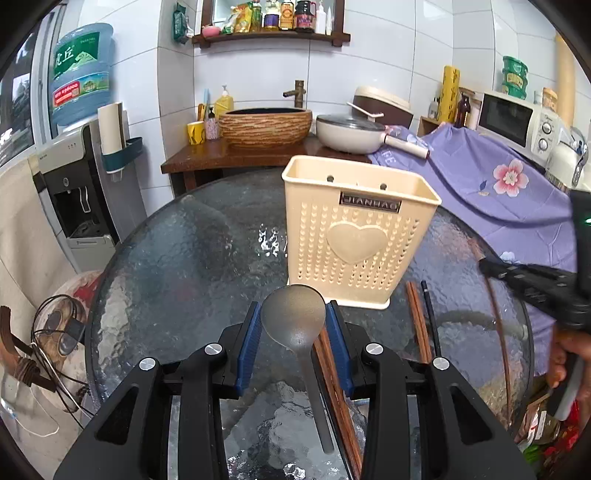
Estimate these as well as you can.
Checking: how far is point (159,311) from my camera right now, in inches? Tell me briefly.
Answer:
9.8 inches, roughly.
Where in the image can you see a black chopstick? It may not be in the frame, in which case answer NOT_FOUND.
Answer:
(430,318)
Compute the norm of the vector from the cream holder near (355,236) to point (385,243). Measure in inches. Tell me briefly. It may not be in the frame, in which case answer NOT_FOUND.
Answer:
Around 1.2 inches.
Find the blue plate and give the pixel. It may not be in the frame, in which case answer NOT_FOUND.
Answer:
NOT_FOUND
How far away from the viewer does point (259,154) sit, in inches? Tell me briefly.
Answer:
Depth: 29.6 inches.
